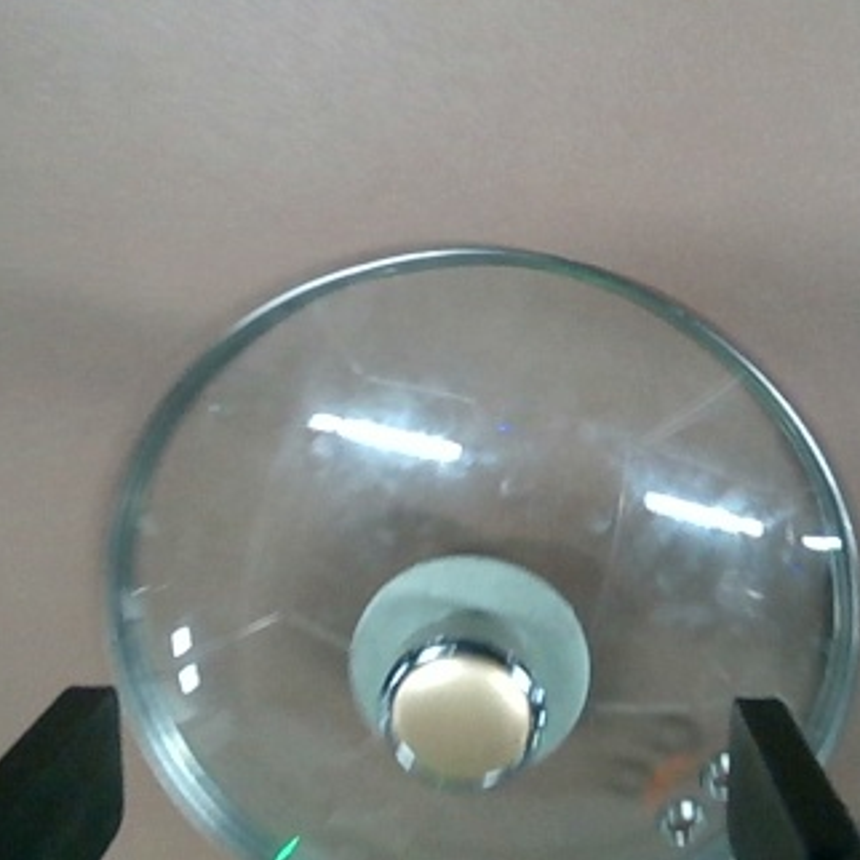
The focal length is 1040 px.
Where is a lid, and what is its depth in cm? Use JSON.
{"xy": [484, 431], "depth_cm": 31.9}
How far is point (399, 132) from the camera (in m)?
0.303
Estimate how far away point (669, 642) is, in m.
0.330
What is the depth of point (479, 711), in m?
0.277
